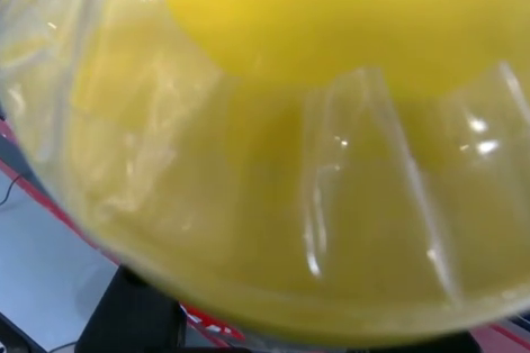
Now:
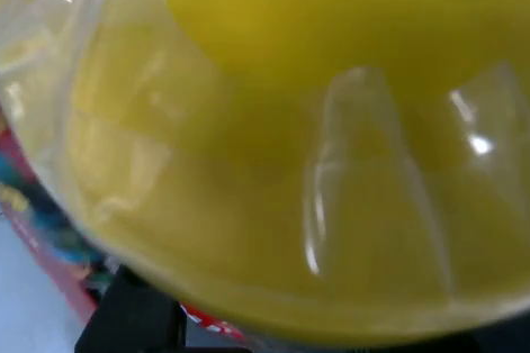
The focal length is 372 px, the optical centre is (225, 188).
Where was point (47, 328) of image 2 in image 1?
[61, 305]
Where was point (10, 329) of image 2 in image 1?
[24, 313]
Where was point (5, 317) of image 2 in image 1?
[16, 302]
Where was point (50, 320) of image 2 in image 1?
[62, 297]
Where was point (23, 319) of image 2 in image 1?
[34, 301]
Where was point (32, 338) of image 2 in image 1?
[47, 317]
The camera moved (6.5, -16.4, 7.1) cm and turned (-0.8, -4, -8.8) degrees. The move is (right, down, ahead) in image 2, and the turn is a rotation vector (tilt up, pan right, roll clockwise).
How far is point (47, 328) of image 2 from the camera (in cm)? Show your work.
Match in image 1: (61, 305)
Lens distortion: small
Corrected for the turn = (61, 305) rotated by (0.8, 4, 8.8) degrees = (77, 272)
Disparity in y = 272 − 328 = -56 px
Pixels from centre = 272 − 188 = 84 px
Depth = (focal length × move down − pixels from centre × move ahead) ÷ disparity = (372 × (-16.4) − 84 × 7.1) ÷ (-56) = (-6100.8 − 596.4) ÷ (-56) = -6697.2 ÷ (-56) = 119.6 cm
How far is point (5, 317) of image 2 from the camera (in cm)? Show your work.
Match in image 1: (16, 302)
Lens distortion: small
Corrected for the turn = (16, 302) rotated by (0.8, 4, 8.8) degrees = (36, 262)
Disparity in y = 262 − 317 = -55 px
Pixels from centre = 262 − 188 = 74 px
Depth = (focal length × move down − pixels from centre × move ahead) ÷ disparity = (372 × (-16.4) − 74 × 7.1) ÷ (-55) = (-6100.8 − 525.4) ÷ (-55) = -6626.2 ÷ (-55) = 120.5 cm
